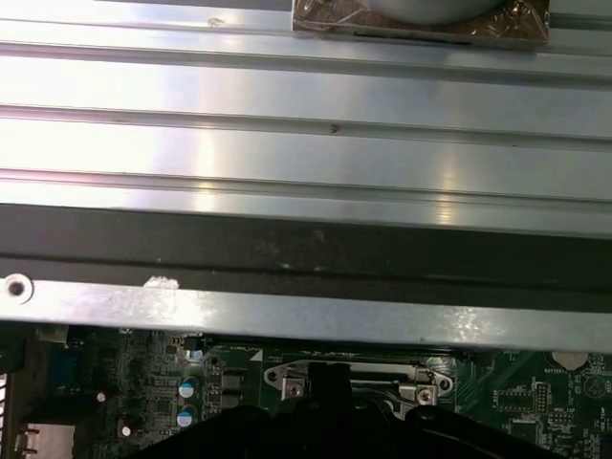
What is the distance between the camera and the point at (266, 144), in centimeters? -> roughly 24.0 cm
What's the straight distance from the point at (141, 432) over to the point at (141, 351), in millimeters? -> roughly 43 mm
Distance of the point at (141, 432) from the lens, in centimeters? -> roughly 20.3 cm
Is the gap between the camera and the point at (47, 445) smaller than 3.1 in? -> no
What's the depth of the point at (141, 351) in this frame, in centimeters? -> roughly 20.5 cm
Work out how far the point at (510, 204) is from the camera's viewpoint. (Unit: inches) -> roughly 9.4 in
